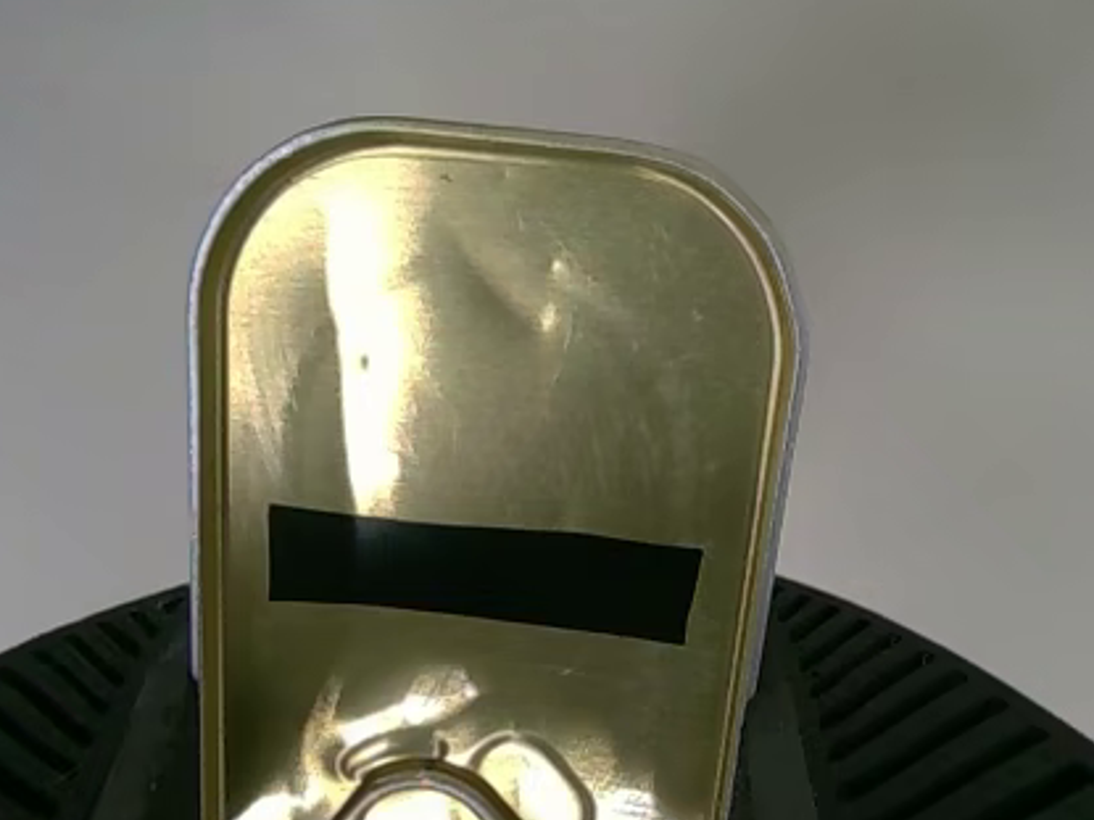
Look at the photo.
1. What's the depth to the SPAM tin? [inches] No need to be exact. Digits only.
4
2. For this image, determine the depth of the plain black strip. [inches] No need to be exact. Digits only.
4
